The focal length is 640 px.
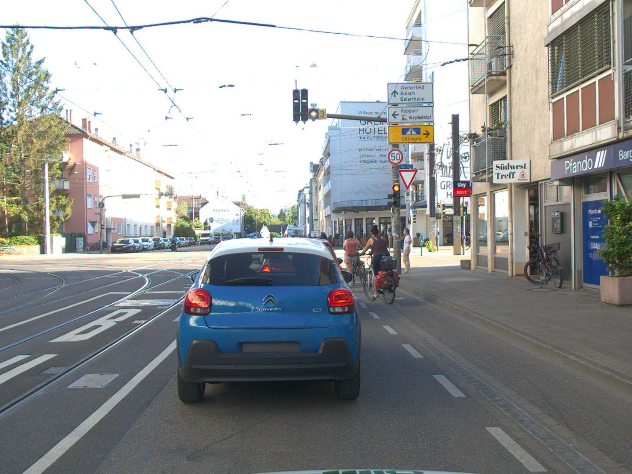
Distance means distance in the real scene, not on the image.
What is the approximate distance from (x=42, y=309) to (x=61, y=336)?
408 cm

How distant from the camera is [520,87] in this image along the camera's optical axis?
18.2 metres

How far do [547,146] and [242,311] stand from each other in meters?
12.9

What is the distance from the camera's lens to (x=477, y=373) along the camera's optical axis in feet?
23.9

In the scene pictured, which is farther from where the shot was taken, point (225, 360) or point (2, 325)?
point (2, 325)

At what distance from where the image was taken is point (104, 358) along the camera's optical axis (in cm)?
822

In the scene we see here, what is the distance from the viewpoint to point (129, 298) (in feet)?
52.6

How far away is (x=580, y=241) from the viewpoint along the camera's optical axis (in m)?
14.6

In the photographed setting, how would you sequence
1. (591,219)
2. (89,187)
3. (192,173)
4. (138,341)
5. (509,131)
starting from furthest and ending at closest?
(89,187), (192,173), (509,131), (591,219), (138,341)

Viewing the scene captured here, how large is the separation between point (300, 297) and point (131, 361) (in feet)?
10.9

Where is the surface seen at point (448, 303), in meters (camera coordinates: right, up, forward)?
(2.80, -1.34, 13.34)

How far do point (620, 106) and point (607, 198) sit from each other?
250 centimetres

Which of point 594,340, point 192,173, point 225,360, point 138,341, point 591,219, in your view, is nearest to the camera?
point 225,360

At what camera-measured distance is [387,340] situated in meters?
9.41

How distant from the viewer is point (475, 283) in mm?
17054

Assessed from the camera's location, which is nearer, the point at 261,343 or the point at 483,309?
the point at 261,343

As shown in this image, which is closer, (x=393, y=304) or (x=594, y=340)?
(x=594, y=340)

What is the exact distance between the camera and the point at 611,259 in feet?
37.8

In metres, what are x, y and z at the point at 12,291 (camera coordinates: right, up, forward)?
(-8.57, -1.47, 18.34)

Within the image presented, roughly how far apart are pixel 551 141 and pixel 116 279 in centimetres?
1504

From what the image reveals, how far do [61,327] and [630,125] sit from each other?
35.2 ft

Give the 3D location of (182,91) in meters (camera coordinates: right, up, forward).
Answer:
(-3.78, 3.92, 18.19)

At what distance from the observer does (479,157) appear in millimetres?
20233
